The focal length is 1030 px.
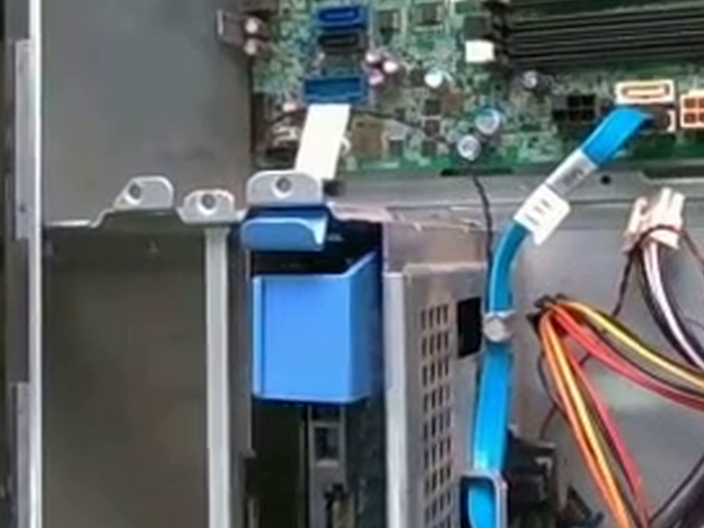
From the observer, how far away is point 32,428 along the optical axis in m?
0.23

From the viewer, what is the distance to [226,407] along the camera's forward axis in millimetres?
224

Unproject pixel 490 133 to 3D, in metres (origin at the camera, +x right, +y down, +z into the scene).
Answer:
(0.045, -0.043, 0.332)

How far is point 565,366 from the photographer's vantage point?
0.929 ft

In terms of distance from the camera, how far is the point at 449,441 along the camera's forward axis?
25.7 cm

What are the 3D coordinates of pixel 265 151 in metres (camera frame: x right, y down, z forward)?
(-0.031, -0.041, 0.367)

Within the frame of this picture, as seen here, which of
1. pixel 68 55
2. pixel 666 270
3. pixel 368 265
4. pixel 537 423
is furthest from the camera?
pixel 537 423

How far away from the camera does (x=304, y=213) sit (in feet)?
0.70

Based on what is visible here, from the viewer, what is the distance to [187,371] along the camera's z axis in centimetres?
33.5

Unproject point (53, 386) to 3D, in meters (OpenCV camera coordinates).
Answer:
(-0.077, 0.032, 0.265)

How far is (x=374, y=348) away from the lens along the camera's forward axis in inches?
8.66

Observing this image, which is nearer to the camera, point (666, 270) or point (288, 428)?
point (288, 428)

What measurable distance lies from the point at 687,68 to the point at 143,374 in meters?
0.19

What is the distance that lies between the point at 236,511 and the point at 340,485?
0.03m

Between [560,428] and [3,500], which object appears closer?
[3,500]

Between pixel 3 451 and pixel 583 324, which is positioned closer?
pixel 3 451

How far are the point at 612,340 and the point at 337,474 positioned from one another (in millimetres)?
99

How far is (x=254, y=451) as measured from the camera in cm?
22.2

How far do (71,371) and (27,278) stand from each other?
0.05 metres

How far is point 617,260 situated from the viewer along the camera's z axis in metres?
0.34

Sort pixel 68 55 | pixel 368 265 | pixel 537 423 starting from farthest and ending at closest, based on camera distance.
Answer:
pixel 537 423, pixel 68 55, pixel 368 265

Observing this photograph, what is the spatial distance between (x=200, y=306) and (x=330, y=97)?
85 mm
